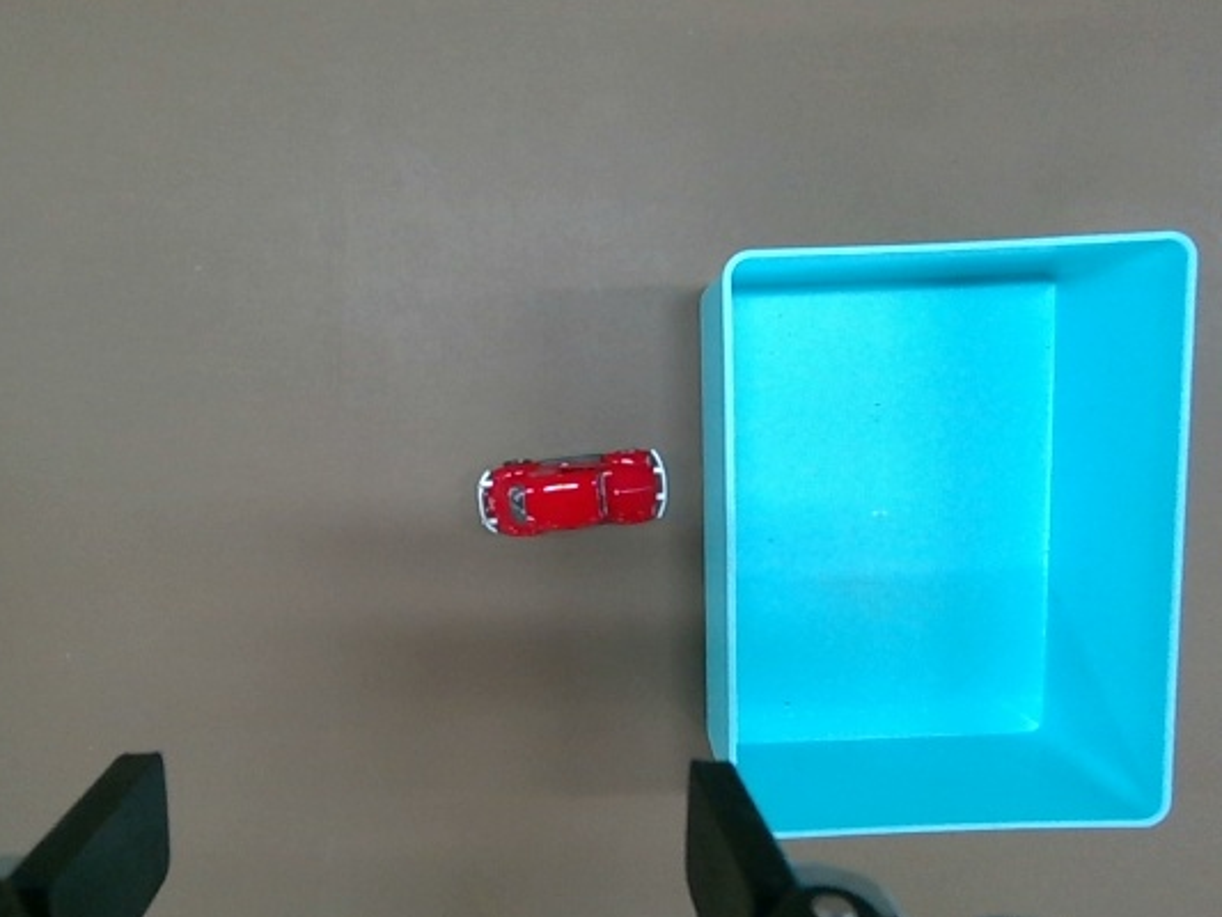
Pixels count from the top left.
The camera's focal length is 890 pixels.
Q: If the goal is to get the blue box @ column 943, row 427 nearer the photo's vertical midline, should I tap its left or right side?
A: right
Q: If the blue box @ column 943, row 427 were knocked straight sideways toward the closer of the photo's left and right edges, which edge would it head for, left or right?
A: right
